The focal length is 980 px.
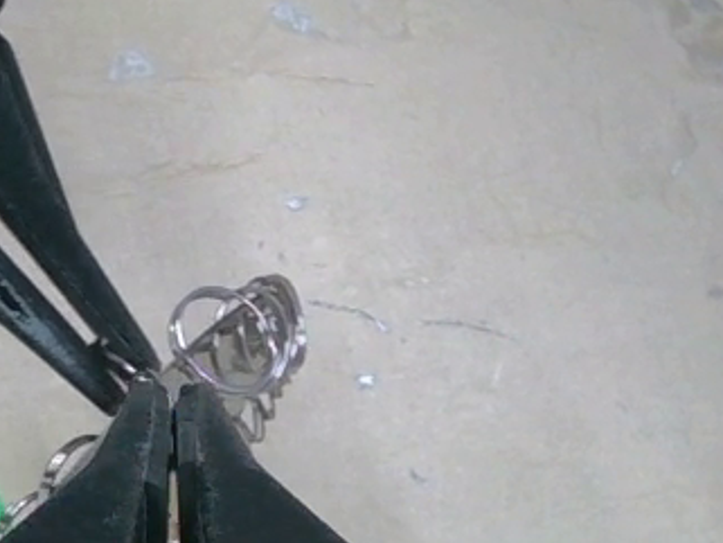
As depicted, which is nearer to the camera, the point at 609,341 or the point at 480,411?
the point at 480,411

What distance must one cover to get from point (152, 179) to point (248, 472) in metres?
0.260

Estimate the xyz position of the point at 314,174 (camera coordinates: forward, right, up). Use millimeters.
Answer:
(366, -19, 36)

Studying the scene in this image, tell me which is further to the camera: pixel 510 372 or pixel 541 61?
pixel 541 61

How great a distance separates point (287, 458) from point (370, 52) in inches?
6.70

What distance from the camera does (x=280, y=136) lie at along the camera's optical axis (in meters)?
0.371

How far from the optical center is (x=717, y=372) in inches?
14.34

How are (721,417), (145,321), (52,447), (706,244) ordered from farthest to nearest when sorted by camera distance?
(706,244) > (721,417) > (145,321) > (52,447)

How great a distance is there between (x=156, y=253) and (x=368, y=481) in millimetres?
106

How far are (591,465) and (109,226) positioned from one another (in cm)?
18.2

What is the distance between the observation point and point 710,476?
0.346 meters

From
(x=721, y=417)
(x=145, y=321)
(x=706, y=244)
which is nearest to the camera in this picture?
(x=145, y=321)

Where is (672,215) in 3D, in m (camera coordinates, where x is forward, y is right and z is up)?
(0.391, 0.113, 0.021)

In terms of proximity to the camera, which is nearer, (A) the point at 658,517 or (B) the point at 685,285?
(A) the point at 658,517

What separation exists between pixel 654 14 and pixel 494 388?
7.50 inches

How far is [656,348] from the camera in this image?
363mm

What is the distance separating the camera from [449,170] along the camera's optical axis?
1.246 feet

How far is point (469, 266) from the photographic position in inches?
14.27

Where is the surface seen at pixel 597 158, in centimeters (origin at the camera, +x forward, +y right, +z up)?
(39.6, 8.8, 4.3)

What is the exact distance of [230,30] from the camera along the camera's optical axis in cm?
38.9

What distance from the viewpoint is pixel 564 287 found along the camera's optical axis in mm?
367

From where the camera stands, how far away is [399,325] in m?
0.346

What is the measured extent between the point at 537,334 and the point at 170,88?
0.162m
